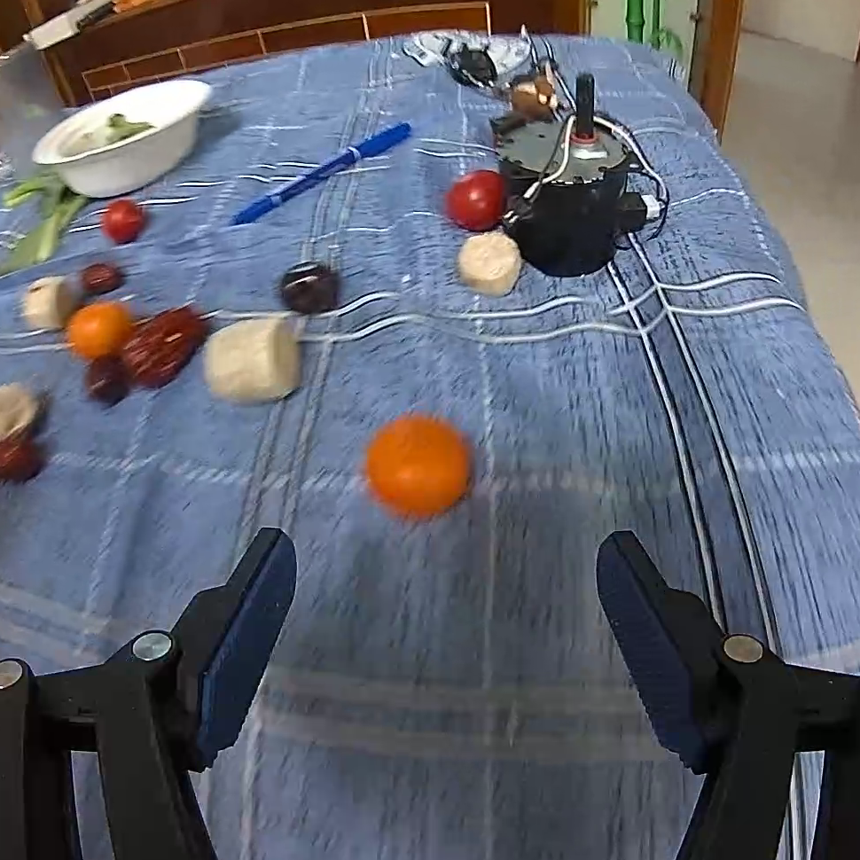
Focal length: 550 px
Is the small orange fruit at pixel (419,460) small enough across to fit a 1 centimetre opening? No
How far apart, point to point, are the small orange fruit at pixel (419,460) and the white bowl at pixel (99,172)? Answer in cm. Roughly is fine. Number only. 34
